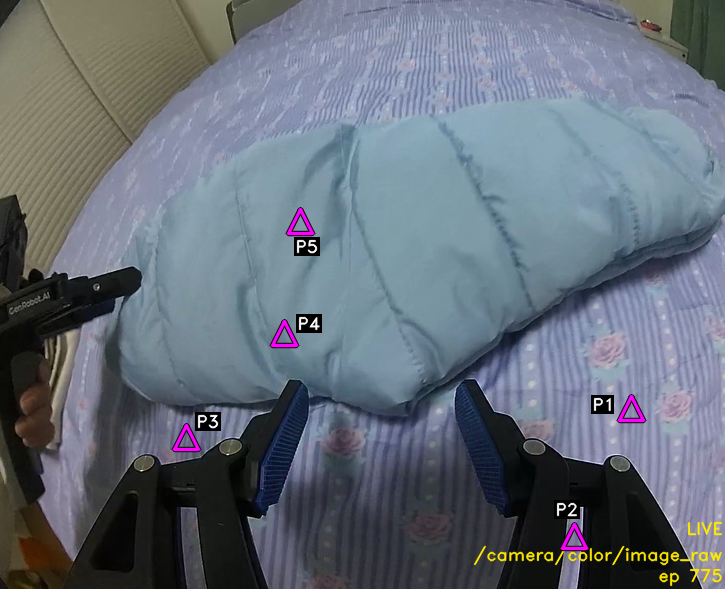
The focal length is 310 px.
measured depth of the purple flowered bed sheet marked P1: 11.2 cm
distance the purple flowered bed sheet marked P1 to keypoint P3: 27.0 cm
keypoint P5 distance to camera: 14.5 cm
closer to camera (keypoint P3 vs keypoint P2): keypoint P2
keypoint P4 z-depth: 13.8 cm
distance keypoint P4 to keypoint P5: 5.2 cm
